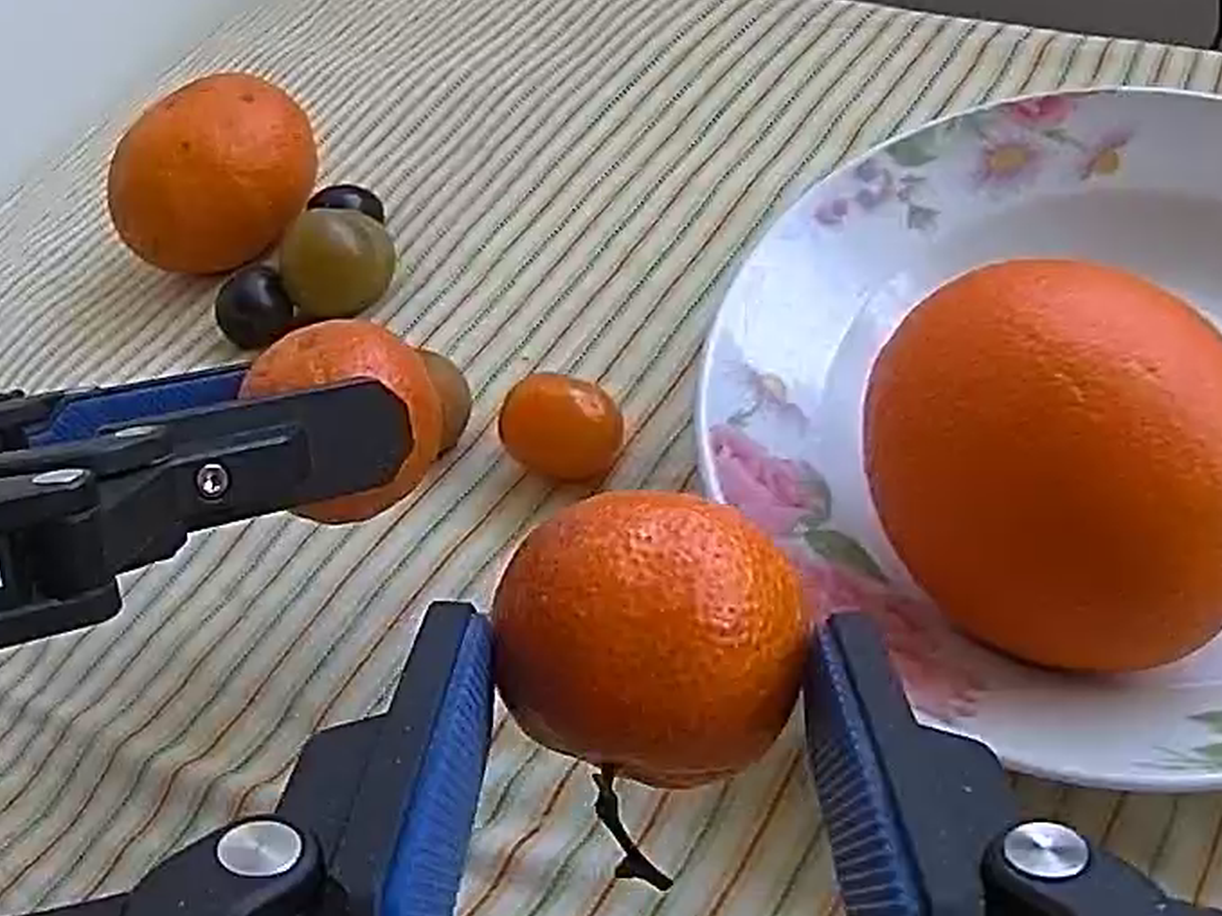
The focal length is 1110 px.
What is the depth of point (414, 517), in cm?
25.3
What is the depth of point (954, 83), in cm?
32.9
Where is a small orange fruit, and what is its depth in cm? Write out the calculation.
Pixel: (560, 425)
Opposite edges: (503, 397), (619, 459)
Size in the image = sqrt((619 - 503)^2 + (459 - 397)^2) = 132 px
True size ≈ 3.0 cm
Distance = focal length * true size / size in the image = 1110 * 3.0 / 132 = 25.2 cm
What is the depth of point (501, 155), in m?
0.359
